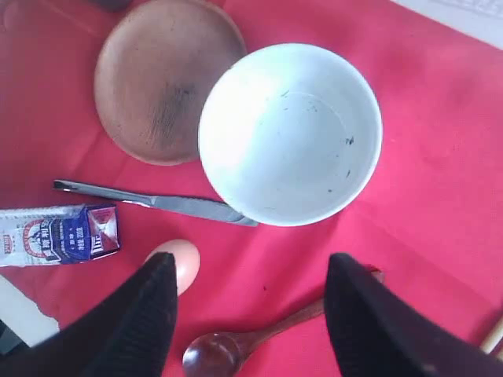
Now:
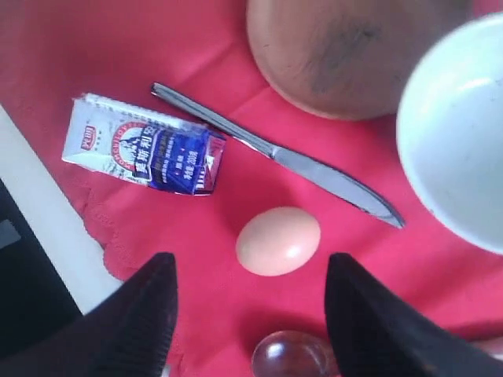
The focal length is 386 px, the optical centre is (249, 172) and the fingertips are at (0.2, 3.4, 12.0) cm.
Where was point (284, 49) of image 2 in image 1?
[133, 124]
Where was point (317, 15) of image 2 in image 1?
[148, 91]
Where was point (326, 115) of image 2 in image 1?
[175, 162]
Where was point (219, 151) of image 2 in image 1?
[111, 216]
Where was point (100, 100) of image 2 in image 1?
[7, 212]
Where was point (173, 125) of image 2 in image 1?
[59, 213]
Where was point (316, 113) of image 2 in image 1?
[167, 164]
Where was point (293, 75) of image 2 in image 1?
[145, 141]
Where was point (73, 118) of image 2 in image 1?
out of view
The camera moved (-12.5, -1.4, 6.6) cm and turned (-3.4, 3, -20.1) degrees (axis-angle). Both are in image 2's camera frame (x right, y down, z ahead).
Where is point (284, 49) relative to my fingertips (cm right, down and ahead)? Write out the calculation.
Same point in image 1: (133, 124)
Lens distortion: small
Corrected for the turn = (133, 124) rotated by (3.4, -3, 20.1) degrees = (138, 58)
Parallax in x = 138 - 284 = -146 px
Pixels from centre = 138 - 249 = -111 px
Depth = (focal length * move right - pixels from centre * move ahead) / parallax = (386 * (-12.5) - (-111) * 6.6) / (-146) = (-4825 - (-732.6)) / (-146) = -4092.4 / (-146) = 28.0 cm
Right of the camera = (x - centre x) * depth / focal length = (284 - 249) * 28.0 / 386 = 2.5 cm
Down from the camera = (y - centre y) * depth / focal length = (49 - 172) * 28.0 / 386 = -8.9 cm
Offset = (right, down, depth) - fingertips = (2.5, -8.9, 28.0) - (0.2, 3.4, 12.0) = (2.3, -12.3, 16.0) cm
Between the fingers? no
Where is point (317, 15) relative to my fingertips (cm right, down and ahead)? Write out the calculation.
Same point in image 1: (148, 91)
Lens distortion: small
Corrected for the turn = (148, 91) rotated by (3.4, -3, 20.1) degrees = (164, 31)
Parallax in x = 164 - 317 = -153 px
Pixels from centre = 164 - 249 = -85 px
Depth = (focal length * move right - pixels from centre * move ahead) / parallax = (386 * (-12.5) - (-85) * 6.6) / (-153) = (-4825 - (-561)) / (-153) = -4264 / (-153) = 27.9 cm
Right of the camera = (x - centre x) * depth / focal length = (317 - 249) * 27.9 / 386 = 4.9 cm
Down from the camera = (y - centre y) * depth / focal length = (15 - 172) * 27.9 / 386 = -11.3 cm
Offset = (right, down, depth) - fingertips = (4.9, -11.3, 27.9) - (0.2, 3.4, 12.0) = (4.7, -14.7, 15.9) cm
Between the fingers? no
